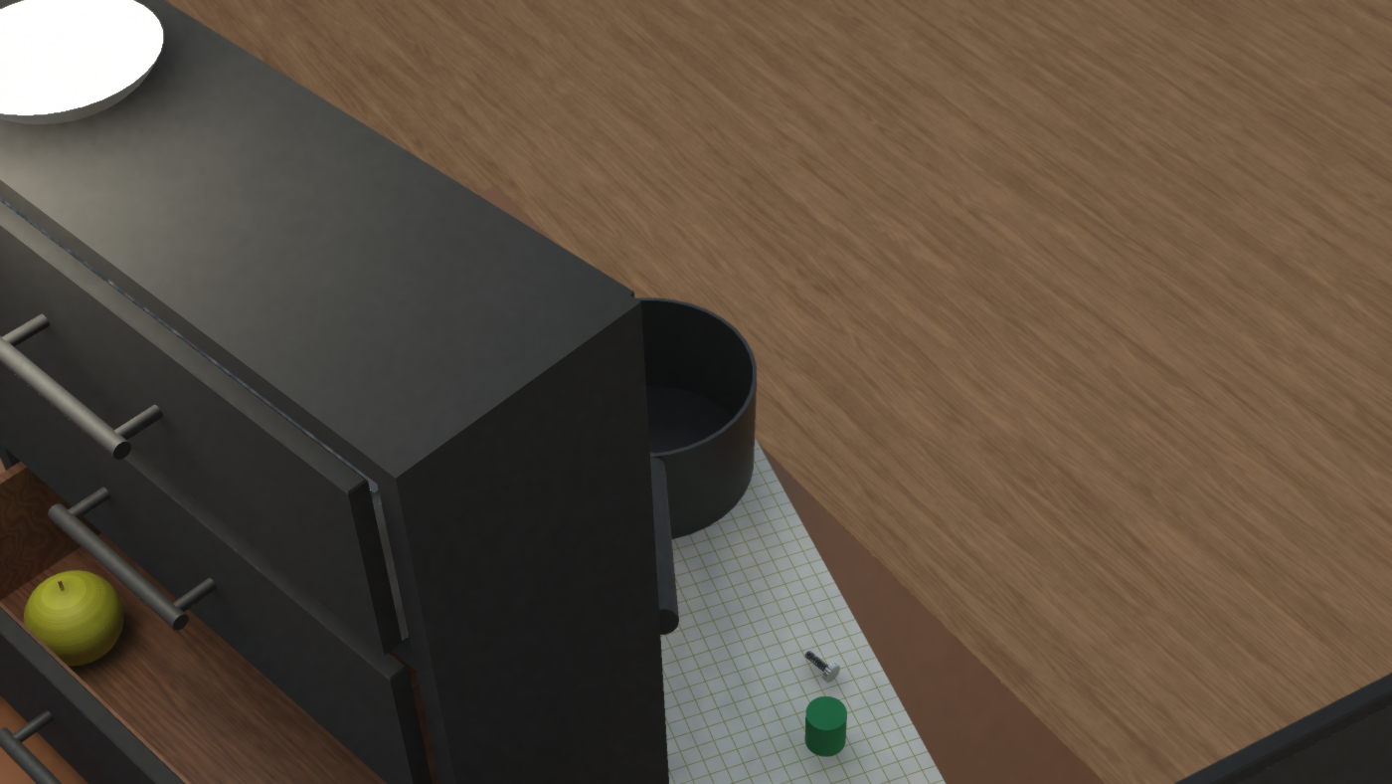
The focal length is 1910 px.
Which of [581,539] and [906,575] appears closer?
[581,539]

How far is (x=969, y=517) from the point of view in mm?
2427

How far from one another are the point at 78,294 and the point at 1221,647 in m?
1.621

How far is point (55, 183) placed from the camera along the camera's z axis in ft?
3.383

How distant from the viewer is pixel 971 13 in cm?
322.9

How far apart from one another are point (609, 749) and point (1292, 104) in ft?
7.280

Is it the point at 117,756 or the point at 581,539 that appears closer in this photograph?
the point at 581,539

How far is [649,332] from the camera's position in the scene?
59.10 inches

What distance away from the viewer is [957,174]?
292.2cm

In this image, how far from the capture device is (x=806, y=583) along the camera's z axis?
1397mm

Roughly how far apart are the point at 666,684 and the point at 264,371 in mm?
501

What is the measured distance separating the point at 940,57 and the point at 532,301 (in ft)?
7.532

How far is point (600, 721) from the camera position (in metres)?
1.135

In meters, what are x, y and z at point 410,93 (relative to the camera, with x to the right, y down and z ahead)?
(-0.464, -0.485, 3.105)

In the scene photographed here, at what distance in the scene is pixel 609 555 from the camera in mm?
1049

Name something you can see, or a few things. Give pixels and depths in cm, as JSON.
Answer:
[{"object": "bowl", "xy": [73, 57], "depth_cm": 110.8}, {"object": "cylinder", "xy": [825, 726], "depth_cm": 127.0}]

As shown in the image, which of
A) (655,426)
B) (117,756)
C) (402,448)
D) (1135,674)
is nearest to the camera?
(402,448)

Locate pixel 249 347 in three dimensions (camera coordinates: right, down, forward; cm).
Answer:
(-21.9, -2.2, 93.5)
